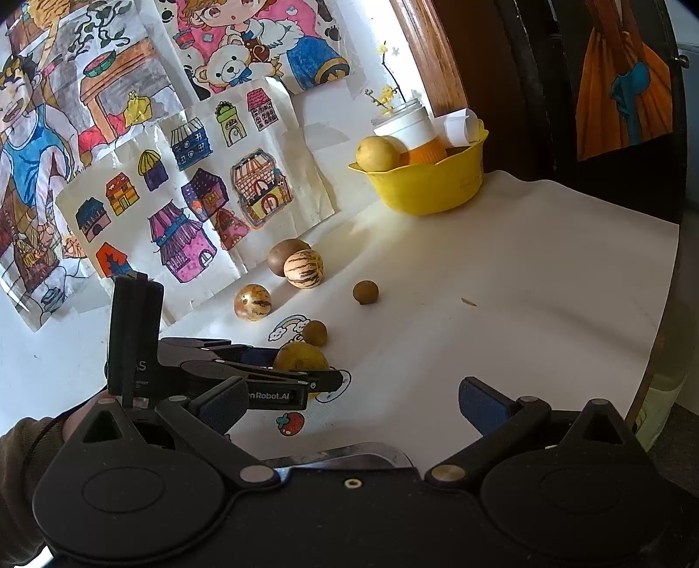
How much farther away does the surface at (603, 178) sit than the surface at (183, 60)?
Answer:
Roughly 32.8cm
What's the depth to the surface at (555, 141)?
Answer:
Roughly 56.2cm
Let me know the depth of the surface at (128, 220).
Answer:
Roughly 35.1cm
